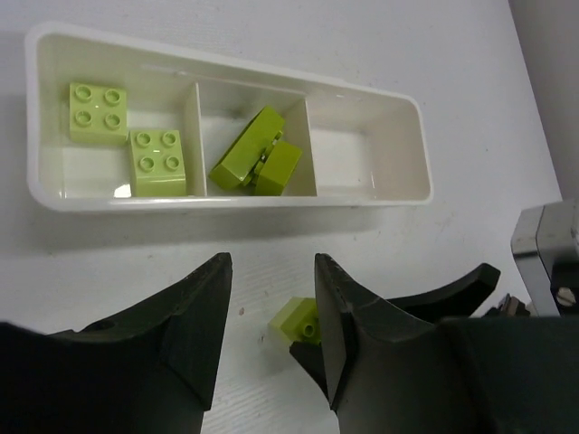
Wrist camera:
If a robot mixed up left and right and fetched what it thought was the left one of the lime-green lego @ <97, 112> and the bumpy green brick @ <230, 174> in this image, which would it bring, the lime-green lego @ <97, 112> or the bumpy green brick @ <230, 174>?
the bumpy green brick
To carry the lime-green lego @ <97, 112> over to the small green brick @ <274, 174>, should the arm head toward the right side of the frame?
yes
